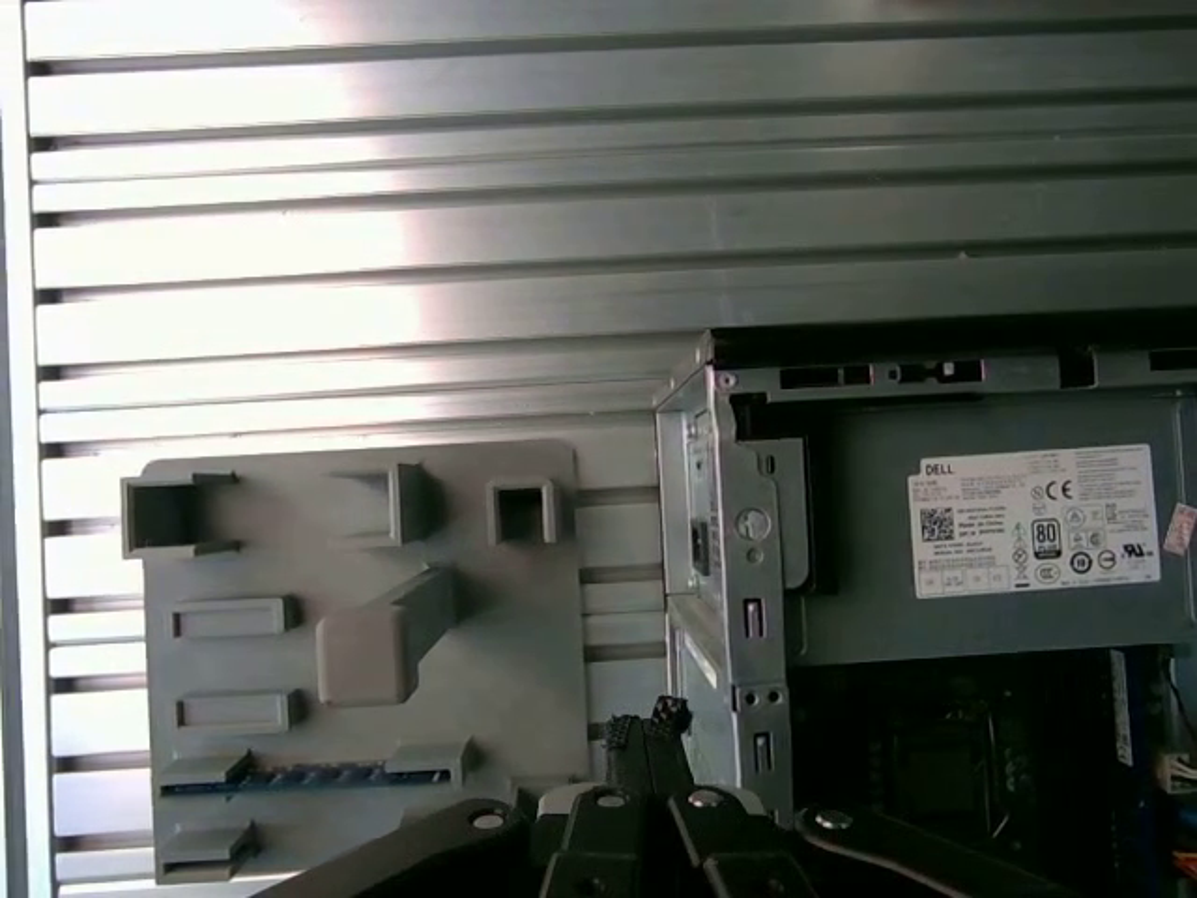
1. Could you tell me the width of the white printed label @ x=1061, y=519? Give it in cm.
4.2 centimetres
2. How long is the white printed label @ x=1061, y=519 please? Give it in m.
0.077 metres
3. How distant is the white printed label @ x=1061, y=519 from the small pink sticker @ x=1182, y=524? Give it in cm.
3.9 centimetres
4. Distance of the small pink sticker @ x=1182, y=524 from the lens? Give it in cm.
22.7 centimetres
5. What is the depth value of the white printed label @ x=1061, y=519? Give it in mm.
226 millimetres
